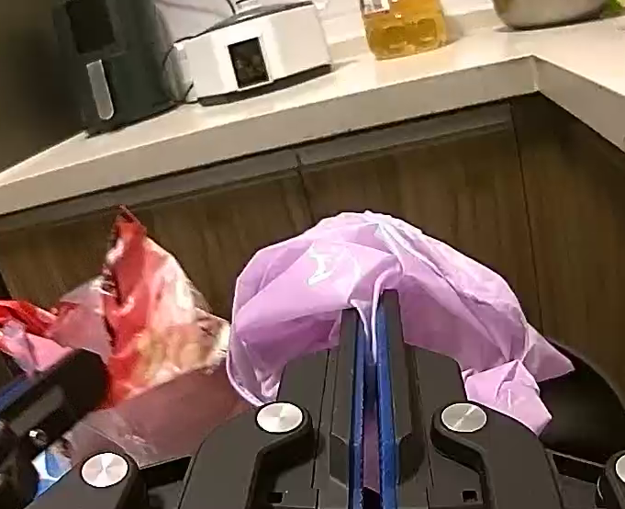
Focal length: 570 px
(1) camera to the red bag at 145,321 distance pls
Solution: 17.5 centimetres
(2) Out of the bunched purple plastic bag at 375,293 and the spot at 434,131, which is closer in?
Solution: the bunched purple plastic bag at 375,293
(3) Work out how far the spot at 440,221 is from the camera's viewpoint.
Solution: 76.1 centimetres
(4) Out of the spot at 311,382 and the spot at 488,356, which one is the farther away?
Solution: the spot at 488,356
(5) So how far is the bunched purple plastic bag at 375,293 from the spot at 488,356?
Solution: 3.9 centimetres
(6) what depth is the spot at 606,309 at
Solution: 61.5 centimetres
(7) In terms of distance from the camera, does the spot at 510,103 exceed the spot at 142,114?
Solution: no
